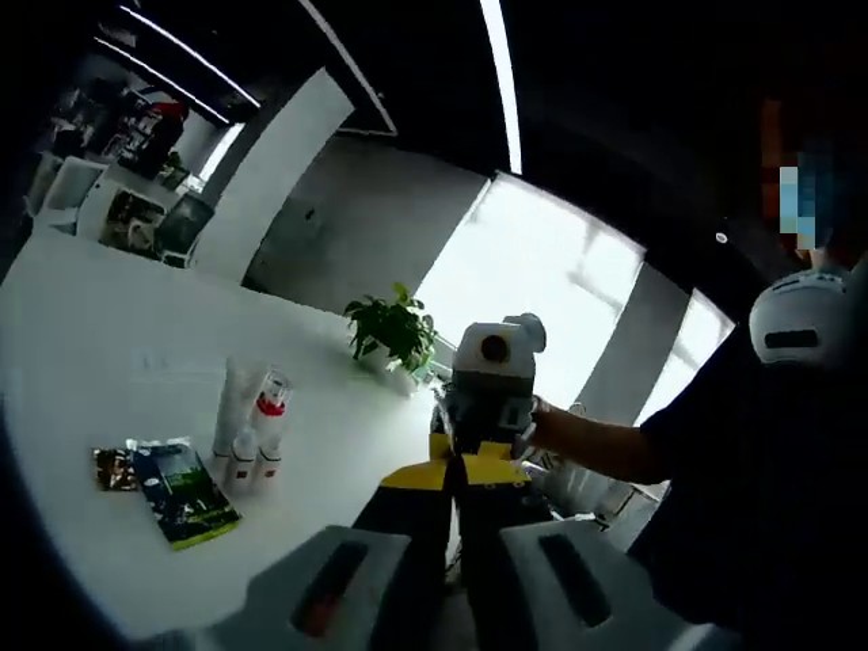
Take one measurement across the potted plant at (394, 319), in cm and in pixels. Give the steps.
Actual span ~ 34.3 cm
Edge pixels: (371, 366), (408, 293)
Apparent span = sqrt((408 - 371)**2 + (366 - 293)**2) = 82 px
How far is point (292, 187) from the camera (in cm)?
249.0
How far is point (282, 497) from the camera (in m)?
0.323
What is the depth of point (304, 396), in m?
0.644
